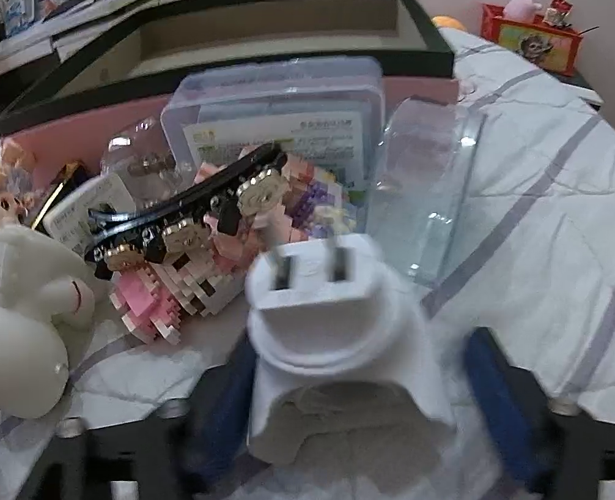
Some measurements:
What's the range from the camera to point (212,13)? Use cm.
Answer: Roughly 32.5 centimeters from the viewpoint.
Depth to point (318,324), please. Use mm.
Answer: Looks like 80 millimeters.
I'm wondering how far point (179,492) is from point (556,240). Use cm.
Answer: roughly 16.0 centimeters
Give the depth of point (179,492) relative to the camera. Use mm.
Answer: That's 54 millimeters.
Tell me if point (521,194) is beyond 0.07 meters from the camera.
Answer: yes
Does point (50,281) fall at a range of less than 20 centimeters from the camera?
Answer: yes
